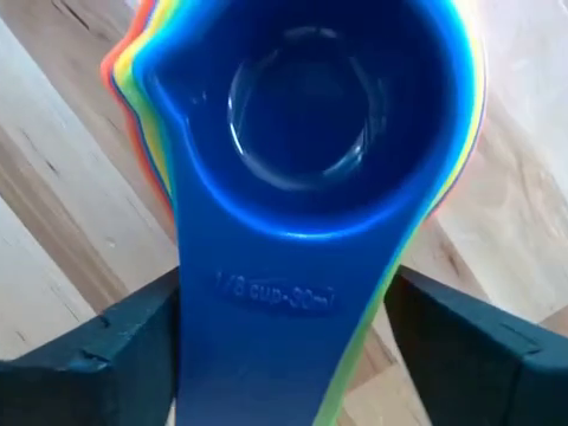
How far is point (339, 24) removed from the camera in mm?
91

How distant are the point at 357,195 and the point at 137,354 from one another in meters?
0.056

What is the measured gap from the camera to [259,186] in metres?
0.090

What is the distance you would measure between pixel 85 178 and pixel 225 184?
9.0 cm

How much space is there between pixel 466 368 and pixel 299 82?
0.241 ft

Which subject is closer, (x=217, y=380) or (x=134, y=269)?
(x=217, y=380)

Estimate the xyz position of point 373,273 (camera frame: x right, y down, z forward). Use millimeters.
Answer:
(18, 12, 80)

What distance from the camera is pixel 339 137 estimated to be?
0.328ft

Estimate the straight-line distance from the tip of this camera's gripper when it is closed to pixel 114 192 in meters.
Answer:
0.081

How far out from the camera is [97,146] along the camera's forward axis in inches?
5.57

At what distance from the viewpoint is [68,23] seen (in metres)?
0.134

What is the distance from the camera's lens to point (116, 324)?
67 mm

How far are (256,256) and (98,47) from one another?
110mm

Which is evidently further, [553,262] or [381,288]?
[553,262]

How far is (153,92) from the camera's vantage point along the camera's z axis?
7.3 centimetres

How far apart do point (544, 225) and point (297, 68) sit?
120 mm

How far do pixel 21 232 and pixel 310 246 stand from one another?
128mm

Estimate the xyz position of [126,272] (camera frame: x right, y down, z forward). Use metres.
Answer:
(-0.063, 0.024, 0.149)

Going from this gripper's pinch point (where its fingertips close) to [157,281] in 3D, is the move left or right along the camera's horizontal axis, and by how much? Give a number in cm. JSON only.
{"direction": "left", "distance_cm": 3.3}

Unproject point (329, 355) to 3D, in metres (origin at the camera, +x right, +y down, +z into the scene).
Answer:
(0.010, 0.031, 0.085)

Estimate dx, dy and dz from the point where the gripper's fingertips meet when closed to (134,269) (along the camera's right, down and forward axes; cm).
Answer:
(-6.3, 0.3, 4.0)

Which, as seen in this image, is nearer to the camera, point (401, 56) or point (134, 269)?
point (401, 56)

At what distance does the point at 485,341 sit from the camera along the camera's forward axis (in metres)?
0.068

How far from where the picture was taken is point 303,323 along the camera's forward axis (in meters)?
0.083

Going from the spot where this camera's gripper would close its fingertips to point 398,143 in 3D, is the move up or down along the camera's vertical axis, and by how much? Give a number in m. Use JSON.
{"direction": "up", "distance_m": 0.035}
